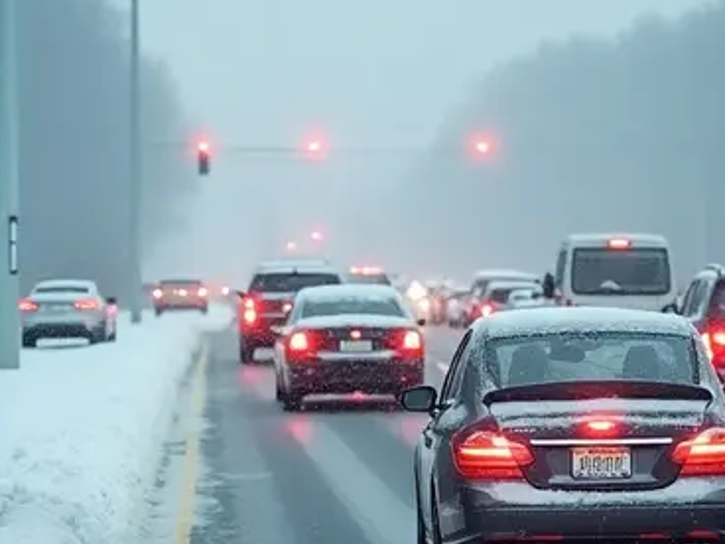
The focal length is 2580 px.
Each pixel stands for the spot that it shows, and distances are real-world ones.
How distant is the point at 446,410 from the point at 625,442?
1.61 meters

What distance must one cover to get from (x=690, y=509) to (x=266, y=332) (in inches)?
1399

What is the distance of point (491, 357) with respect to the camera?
14.3 m

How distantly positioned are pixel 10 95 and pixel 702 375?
61.2 feet

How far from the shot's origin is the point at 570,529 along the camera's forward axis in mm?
13212

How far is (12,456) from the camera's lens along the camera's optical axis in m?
21.4

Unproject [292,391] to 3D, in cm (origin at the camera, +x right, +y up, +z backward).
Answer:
(-93, -158, -3424)

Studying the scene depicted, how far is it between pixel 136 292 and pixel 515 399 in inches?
2354

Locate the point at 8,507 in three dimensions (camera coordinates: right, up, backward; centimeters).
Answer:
(-225, -150, -1636)

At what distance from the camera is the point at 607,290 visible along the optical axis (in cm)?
3809

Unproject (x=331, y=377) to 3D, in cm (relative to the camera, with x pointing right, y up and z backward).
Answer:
(-40, -139, -3406)

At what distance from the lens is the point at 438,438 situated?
1428 centimetres

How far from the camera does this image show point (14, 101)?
32136mm

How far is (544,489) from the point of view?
43.6 ft

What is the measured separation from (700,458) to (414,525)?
5502mm

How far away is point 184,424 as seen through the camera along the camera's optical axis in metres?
31.4

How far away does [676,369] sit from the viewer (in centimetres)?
1404
